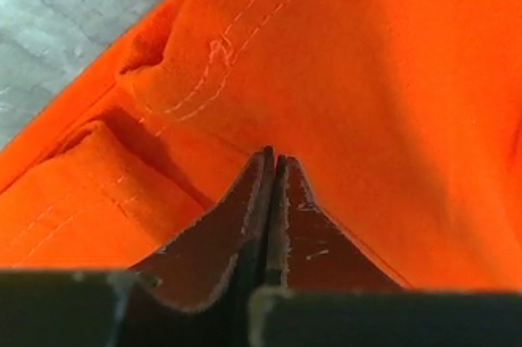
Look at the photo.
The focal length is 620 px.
<question>Are the gripper and the orange cloth at pixel <387, 30> aligned to within 0.02 metres? Write 1 for yes and 0 for no.</question>
<answer>0</answer>
<question>How much further along its pointing direction must the tool tip go to reach the level of the orange cloth at pixel <387, 30>?</question>
<answer>That'd be 0.024 metres.</answer>
